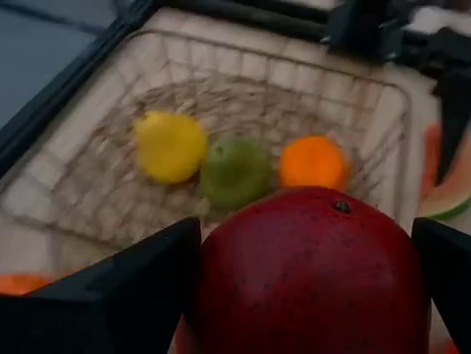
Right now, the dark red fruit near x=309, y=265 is 1.3 in from the gripper tips.
